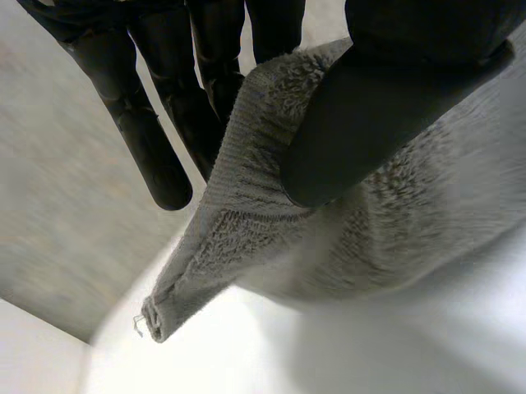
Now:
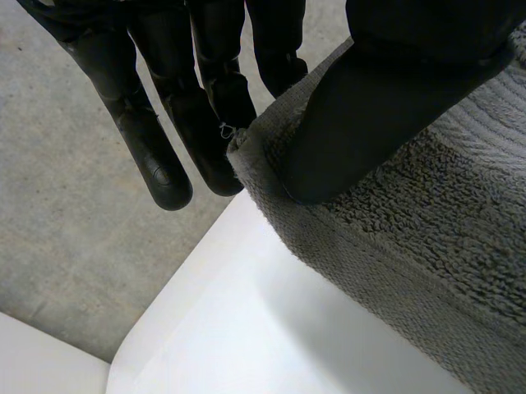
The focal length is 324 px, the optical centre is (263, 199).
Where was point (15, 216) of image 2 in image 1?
[12, 211]
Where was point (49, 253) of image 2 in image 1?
[40, 245]
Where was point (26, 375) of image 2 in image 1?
[19, 347]
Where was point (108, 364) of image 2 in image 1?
[86, 344]
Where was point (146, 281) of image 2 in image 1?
[125, 273]
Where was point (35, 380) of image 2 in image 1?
[27, 351]
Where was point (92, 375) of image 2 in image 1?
[74, 352]
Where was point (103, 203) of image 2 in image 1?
[91, 204]
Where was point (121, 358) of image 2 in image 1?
[100, 338]
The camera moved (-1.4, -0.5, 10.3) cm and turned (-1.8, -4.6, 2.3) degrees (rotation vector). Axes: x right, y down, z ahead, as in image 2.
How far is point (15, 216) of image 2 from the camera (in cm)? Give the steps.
Match in image 1: (12, 211)
Lens distortion: small
Without the rotation = (12, 211) rotated by (1.8, 4.6, -2.3) degrees = (52, 209)
Disparity in x = 52 - 15 = 37 px
Pixels from centre = 52 - 263 = -211 px
Depth = (focal length × move right - pixels from centre × move ahead) / disparity = (324 × (-1.4) - (-211) × 10.3) / 37 = (-453.6 - (-2173.3)) / 37 = 1719.7 / 37 = 46.5 cm
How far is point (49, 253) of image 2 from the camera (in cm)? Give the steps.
Match in image 1: (40, 245)
Lens distortion: small
Without the rotation = (40, 245) rotated by (1.8, 4.6, -2.3) degrees = (79, 241)
Disparity in x = 79 - 49 = 30 px
Pixels from centre = 79 - 263 = -184 px
Depth = (focal length × move right - pixels from centre × move ahead) / disparity = (324 × (-1.4) - (-184) × 10.3) / 30 = (-453.6 - (-1895.2)) / 30 = 1441.6 / 30 = 48.1 cm
